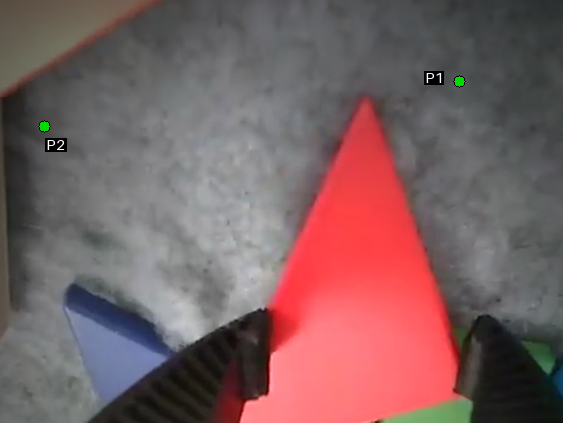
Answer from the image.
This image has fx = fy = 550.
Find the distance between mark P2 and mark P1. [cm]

~8.2 centimetres

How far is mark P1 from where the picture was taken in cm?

~10.2 centimetres

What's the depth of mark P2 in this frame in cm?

~11.5 centimetres

